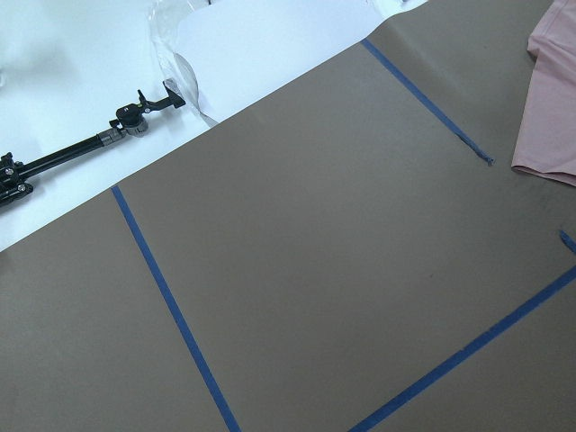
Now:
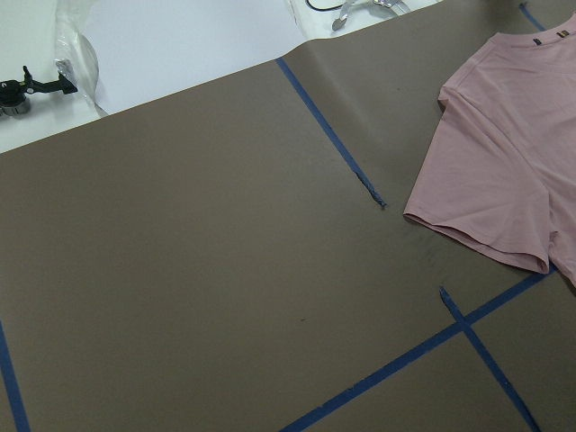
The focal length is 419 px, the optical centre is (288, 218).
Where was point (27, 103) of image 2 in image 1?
[145, 122]
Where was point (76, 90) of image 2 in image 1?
[184, 103]
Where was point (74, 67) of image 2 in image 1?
[178, 82]
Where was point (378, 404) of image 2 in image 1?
[516, 342]
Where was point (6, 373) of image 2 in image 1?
[191, 345]
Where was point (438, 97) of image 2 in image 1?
[527, 48]
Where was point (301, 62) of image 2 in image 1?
[386, 39]
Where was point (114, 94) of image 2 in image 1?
[215, 101]
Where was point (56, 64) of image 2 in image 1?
[163, 82]
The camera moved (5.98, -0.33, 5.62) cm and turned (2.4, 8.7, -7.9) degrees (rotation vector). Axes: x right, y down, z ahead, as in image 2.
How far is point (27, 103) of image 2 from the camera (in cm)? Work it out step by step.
Match in image 1: (145, 122)
Lens distortion: small
With the camera's turn undone = (145, 122) rotated by (-2.4, -8.7, 7.9) degrees = (86, 111)
Parallax in x = 86 - 27 = 59 px
Pixels from centre = 86 - 288 = -202 px
Depth = (focal length × move right - pixels from centre × move ahead) / parallax = (419 × 5.98 - (-202) × 5.62) / 59 = (2505.62 - (-1135.24)) / 59 = 3640.86 / 59 = 61.7 cm
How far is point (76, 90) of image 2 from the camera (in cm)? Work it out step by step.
Match in image 1: (184, 103)
Lens distortion: small
With the camera's turn undone = (184, 103) rotated by (-2.4, -8.7, 7.9) degrees = (132, 99)
Parallax in x = 132 - 76 = 56 px
Pixels from centre = 132 - 288 = -156 px
Depth = (focal length × move right - pixels from centre × move ahead) / parallax = (419 × 5.98 - (-156) × 5.62) / 56 = (2505.62 - (-876.72)) / 56 = 3382.34 / 56 = 60.4 cm
